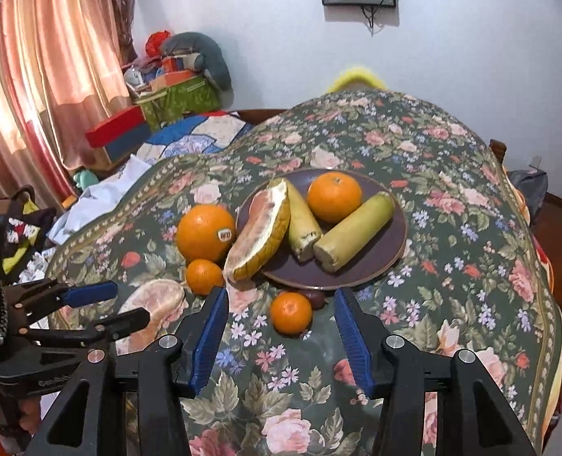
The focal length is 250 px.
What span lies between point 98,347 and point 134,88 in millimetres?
1916

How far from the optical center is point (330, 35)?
1122 mm

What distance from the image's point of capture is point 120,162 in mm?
953

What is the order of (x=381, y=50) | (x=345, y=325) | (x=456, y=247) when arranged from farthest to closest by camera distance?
(x=381, y=50)
(x=456, y=247)
(x=345, y=325)

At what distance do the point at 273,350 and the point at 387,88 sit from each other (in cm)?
151.2

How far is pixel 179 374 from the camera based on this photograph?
2.42 inches

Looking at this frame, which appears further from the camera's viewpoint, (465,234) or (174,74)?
(174,74)

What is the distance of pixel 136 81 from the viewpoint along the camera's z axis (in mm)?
1404

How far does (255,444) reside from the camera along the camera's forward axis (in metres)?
0.126

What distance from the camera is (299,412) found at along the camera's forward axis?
0.145 m

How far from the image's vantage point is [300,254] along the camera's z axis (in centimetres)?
24.5

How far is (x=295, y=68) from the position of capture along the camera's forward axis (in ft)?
4.474

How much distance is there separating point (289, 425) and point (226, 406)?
4.8cm

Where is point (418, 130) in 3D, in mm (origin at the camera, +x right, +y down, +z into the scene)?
(308, -219, 479)

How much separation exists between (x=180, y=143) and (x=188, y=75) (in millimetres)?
813

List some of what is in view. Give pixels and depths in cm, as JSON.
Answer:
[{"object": "brown plate", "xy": [385, 264], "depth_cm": 22.5}, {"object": "floral cloth", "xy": [430, 173], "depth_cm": 35.3}]

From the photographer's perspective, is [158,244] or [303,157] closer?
[158,244]

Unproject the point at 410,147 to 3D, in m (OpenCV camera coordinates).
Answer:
(0.252, -0.157, 0.429)
